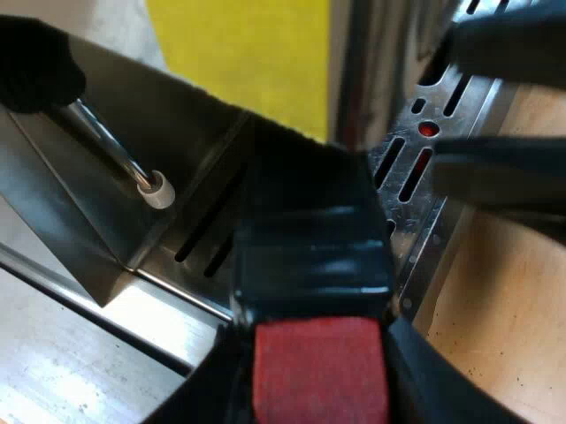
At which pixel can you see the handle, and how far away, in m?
(309,256), 0.089 m

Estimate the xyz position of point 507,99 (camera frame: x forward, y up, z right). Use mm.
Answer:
(301, 70, 121)

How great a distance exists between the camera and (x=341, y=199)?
0.095 meters

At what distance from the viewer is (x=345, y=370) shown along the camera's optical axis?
0.083 m

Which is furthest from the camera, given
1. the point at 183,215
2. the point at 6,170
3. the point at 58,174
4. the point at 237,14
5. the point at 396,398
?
the point at 183,215

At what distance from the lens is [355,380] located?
8.3 centimetres

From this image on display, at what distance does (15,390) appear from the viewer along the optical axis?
0.224 meters

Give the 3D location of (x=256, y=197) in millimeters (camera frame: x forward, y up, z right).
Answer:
(94, 5, -6)

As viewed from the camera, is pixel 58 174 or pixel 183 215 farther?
pixel 183 215

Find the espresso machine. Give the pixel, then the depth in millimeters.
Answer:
[371,79], 64 millimeters

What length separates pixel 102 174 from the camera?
0.208m

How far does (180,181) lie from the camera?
0.847ft

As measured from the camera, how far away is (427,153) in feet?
0.918

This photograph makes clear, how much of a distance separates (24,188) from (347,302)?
0.135 metres

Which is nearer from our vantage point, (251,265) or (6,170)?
(251,265)

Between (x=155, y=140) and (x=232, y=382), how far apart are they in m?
0.159

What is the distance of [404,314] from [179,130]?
0.129 meters

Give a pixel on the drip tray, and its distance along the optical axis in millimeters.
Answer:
[416, 221], 260 millimeters

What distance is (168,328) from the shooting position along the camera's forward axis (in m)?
0.235

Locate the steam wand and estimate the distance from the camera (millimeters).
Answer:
(116, 149), 203 millimeters

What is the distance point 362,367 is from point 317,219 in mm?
26
